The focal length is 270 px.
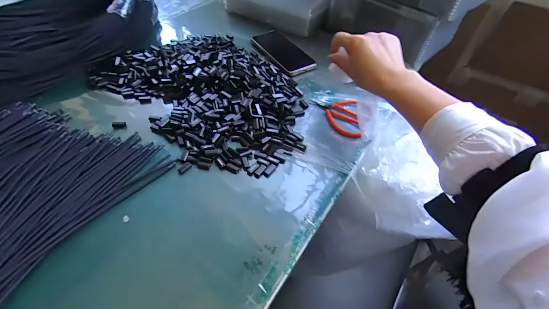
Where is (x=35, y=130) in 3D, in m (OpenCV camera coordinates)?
(-0.362, -0.036, 0.402)

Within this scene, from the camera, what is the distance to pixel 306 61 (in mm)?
566

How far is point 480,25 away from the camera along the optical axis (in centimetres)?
81.6

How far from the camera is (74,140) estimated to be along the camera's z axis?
0.400m

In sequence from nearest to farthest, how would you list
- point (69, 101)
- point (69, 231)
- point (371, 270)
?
1. point (69, 231)
2. point (69, 101)
3. point (371, 270)

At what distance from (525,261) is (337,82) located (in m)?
0.410

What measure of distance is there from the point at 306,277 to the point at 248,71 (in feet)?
2.049

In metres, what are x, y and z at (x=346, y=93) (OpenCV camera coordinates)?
(0.138, -0.116, 0.507)

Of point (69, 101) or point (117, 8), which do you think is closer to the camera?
point (69, 101)

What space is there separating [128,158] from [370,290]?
848 millimetres

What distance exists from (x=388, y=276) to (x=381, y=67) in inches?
32.58

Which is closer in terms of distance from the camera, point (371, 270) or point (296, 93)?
point (296, 93)

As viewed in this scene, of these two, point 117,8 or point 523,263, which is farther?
point 117,8

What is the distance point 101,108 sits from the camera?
0.459 metres

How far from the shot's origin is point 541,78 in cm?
111.6

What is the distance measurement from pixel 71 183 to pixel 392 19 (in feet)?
2.078

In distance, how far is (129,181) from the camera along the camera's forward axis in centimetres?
36.7

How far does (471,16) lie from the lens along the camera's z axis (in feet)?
2.732

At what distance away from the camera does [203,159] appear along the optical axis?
15.50 inches

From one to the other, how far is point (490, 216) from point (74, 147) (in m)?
0.511

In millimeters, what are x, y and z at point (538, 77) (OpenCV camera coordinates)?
(1122, -325, 1125)

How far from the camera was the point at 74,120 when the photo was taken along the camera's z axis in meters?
0.436

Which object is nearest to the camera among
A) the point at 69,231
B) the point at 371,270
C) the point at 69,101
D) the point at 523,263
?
the point at 523,263
